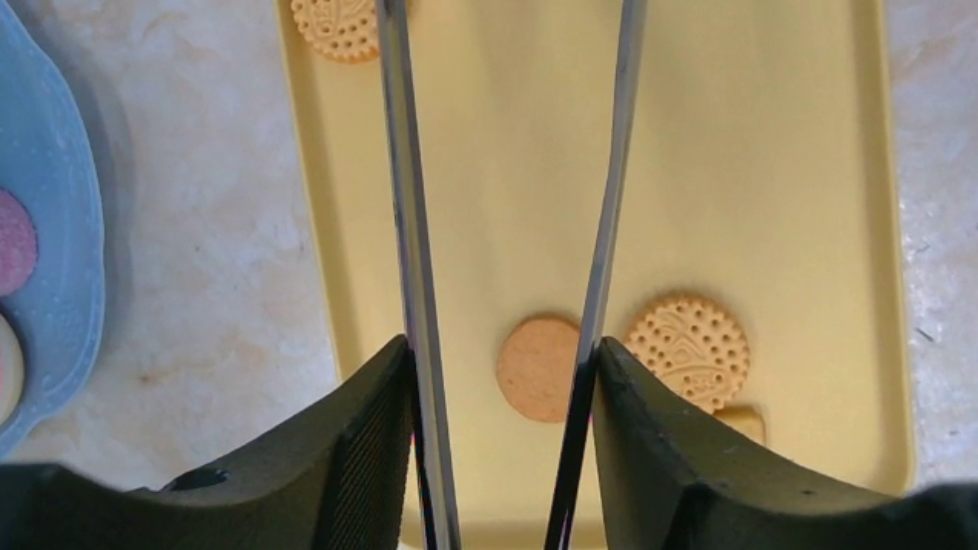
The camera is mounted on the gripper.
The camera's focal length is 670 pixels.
Question: Is the plain round biscuit at (535, 358) located at a straight-line distance greater than 300 mm from the gripper's fingertips? Answer yes or no.
Answer: no

Question: which direction does the smooth yellow tray at (757, 228) need to go to line up with the gripper, right or left as seen in the picture?
Answer: left

Question: Would the gripper be described as being to the right of the dotted round biscuit at (685, 340)? Answer yes or no.
Answer: no

Question: Will the fingertips go beyond the dotted round biscuit at (685, 340) if the gripper is pushed forward 120 mm? Answer yes or no.
Answer: yes

Question: Which vertical direction in the frame gets the plain round biscuit at (535, 358) over to the smooth yellow tray at (757, 228)?
Answer: up

Question: Does the gripper undershoot the smooth yellow tray at (757, 228) with its fingertips when it advances 45 mm in its pointing direction? Answer yes or no.
Answer: yes

Question: Starting at the smooth yellow tray at (757, 228) in the picture, would you move down or up to reach the dotted round biscuit at (685, 340)?
Answer: down

